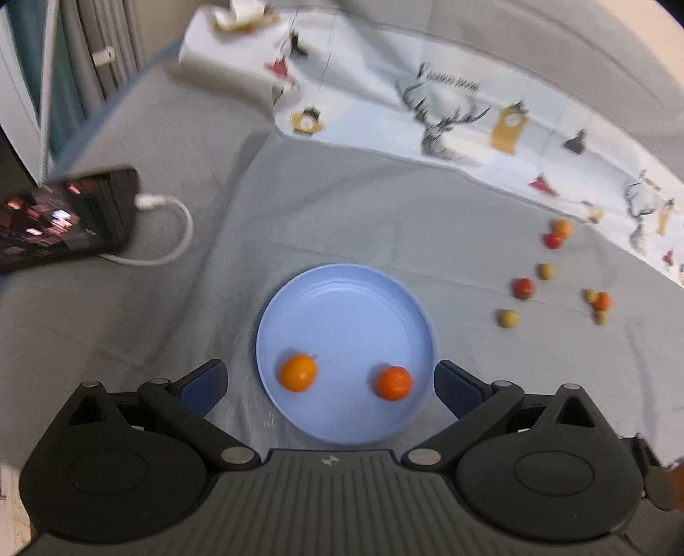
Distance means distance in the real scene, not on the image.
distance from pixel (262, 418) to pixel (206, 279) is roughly 161 millimeters
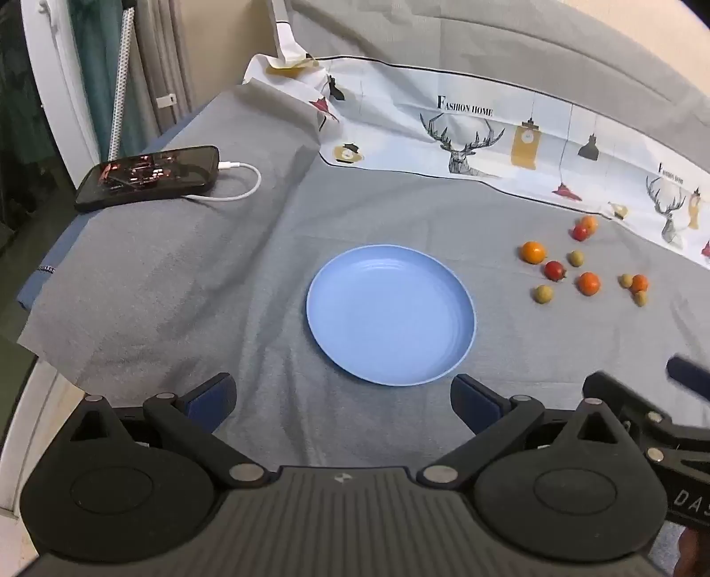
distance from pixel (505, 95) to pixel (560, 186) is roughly 228 millimeters
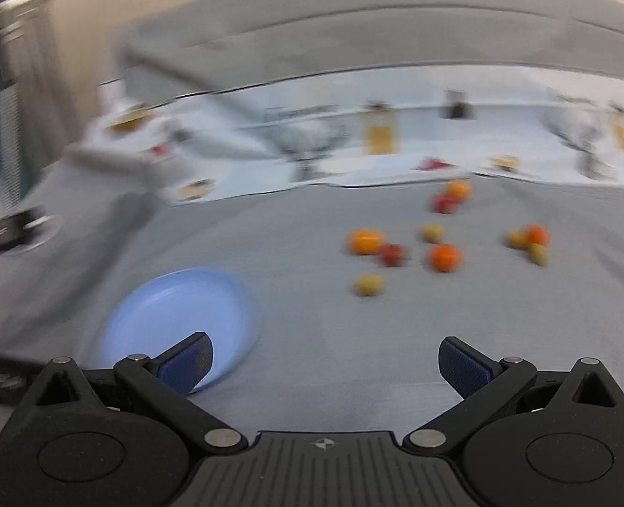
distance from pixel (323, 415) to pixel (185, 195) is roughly 524 millimeters
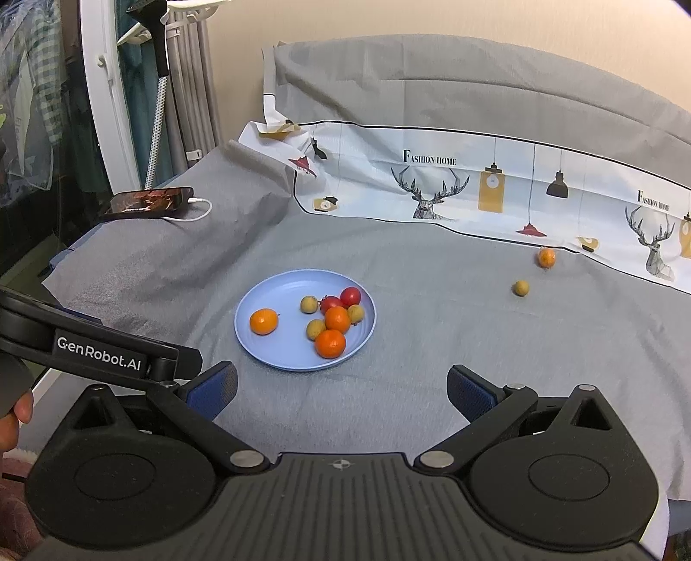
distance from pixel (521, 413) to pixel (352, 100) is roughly 752 millimeters
